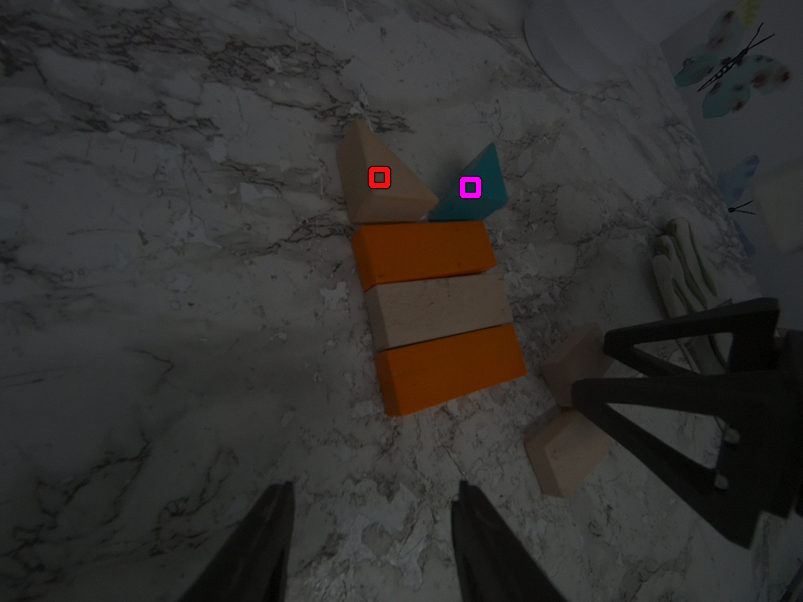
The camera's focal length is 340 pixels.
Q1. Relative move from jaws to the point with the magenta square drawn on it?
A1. Right: 5.8 centimetres, up: 5.7 centimetres, forward: 13.5 centimetres.

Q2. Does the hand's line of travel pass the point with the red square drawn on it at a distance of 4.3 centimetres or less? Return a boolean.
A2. False

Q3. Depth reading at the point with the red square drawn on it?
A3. Approximately 16.2 centimetres.

